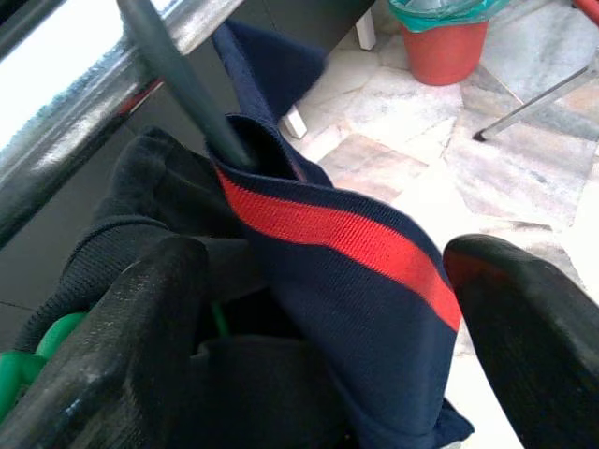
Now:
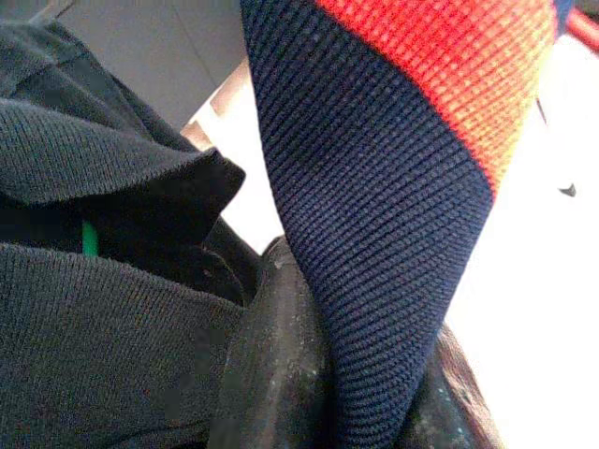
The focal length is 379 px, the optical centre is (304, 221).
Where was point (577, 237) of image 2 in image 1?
out of view
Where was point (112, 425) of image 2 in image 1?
out of view
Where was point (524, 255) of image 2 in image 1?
out of view
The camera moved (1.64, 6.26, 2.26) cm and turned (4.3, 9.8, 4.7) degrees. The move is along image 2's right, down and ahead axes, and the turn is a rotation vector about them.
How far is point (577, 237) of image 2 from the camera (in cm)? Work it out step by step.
Match in image 1: out of view, so can't triangulate
Depth by eye ≈ 74.4 cm
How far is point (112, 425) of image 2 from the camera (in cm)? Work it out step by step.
Match in image 1: out of view, so can't triangulate
Depth by eye ≈ 7.7 cm
